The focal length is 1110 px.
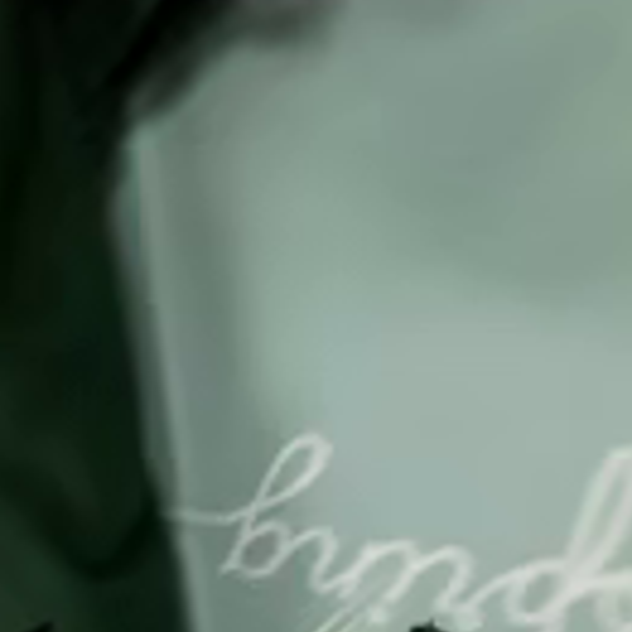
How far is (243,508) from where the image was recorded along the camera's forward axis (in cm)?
25.6

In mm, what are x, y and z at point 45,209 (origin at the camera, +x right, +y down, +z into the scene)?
(-63, -25, 258)

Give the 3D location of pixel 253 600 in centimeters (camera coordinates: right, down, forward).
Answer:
(-1.5, 6.9, 26.1)

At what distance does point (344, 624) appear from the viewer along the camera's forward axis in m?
0.249

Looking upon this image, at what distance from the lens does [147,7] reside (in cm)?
24.0

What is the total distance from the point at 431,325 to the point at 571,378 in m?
0.029

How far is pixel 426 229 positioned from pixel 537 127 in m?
0.028

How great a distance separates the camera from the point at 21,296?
0.863ft

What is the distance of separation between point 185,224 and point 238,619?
9.7 cm

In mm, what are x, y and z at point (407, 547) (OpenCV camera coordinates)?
(20, 50, 236)

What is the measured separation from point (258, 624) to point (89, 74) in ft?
0.439

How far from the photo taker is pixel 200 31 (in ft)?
0.776

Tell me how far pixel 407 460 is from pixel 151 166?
86 mm

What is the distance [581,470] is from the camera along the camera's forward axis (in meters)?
0.215

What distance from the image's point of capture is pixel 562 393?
21.4 cm

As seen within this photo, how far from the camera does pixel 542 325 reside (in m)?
0.213

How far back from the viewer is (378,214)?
0.737ft

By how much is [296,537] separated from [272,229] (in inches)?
2.78
